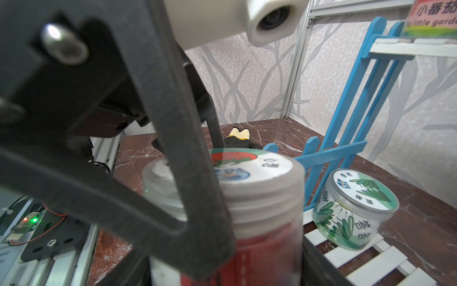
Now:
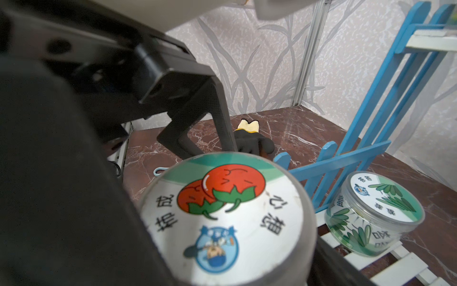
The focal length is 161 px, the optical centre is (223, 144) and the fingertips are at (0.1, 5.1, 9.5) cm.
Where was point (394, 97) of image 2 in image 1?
[366, 98]
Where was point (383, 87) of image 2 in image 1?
[355, 89]
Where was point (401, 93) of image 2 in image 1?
[372, 95]
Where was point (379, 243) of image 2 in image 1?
[362, 234]
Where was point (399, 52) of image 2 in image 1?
[365, 56]
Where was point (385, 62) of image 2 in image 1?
[355, 66]
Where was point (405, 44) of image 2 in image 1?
[369, 50]
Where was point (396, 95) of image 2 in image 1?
[367, 97]
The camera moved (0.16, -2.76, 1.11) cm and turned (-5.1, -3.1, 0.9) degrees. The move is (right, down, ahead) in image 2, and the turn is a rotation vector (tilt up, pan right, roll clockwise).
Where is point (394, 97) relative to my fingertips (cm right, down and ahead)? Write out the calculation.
Match in image 1: (366, 98)
Lens distortion: small
Without the rotation = (366, 98) rotated by (5.1, 3.1, -0.9) degrees = (386, 77)
Shift in y = 77 - 97 = -20 px
Pixels from centre = 77 - 144 = -67 px
Depth = (focal length * move down - pixels from centre * move ahead) / shift = (161 * (-2.76) - (-67) * 1.11) / (-20) = (-444.36 - (-74.37)) / (-20) = -369.99 / (-20) = 18.5 cm
Right of the camera: about 19.8 cm
Down from the camera: about -5.1 cm
From the fingertips = (right, down, depth) - fingertips = (19.8, -5.1, 18.5) - (0.1, 5.1, 9.5) = (19.7, -10.2, 9.0) cm
Is that point where the fingertips would close? no
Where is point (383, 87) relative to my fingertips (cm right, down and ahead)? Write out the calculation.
Match in image 1: (355, 89)
Lens distortion: small
Without the rotation = (355, 89) rotated by (5.1, 3.1, -0.9) degrees = (375, 67)
Shift in y = 67 - 87 = -20 px
Pixels from centre = 67 - 144 = -77 px
Depth = (focal length * move down - pixels from centre * move ahead) / shift = (161 * (-2.76) - (-77) * 1.11) / (-20) = (-444.36 - (-85.47)) / (-20) = -358.89 / (-20) = 17.9 cm
Right of the camera: about 17.8 cm
Down from the camera: about -5.9 cm
From the fingertips = (right, down, depth) - fingertips = (17.8, -5.9, 17.9) - (0.1, 5.1, 9.5) = (17.7, -11.0, 8.4) cm
Is that point where the fingertips would close? no
